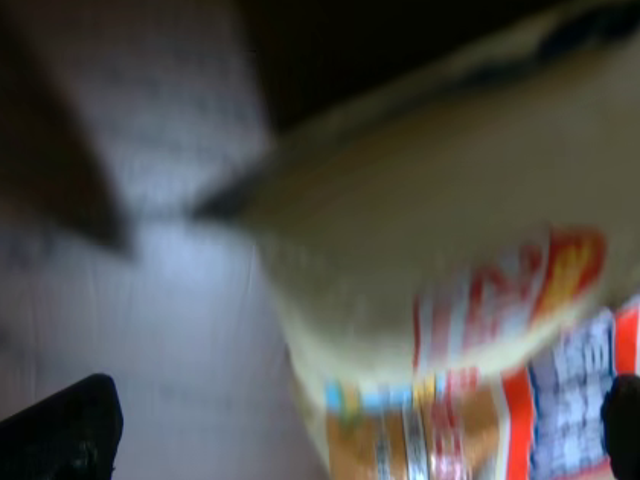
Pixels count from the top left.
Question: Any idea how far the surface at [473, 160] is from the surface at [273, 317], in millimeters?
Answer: 75mm.

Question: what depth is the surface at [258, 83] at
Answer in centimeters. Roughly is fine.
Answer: 10cm.

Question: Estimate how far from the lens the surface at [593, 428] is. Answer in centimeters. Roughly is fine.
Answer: 12cm.

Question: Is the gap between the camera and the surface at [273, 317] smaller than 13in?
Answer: Yep.

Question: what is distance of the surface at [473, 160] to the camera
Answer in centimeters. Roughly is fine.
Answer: 9cm.

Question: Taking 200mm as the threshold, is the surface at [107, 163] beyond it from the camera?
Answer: Nope.

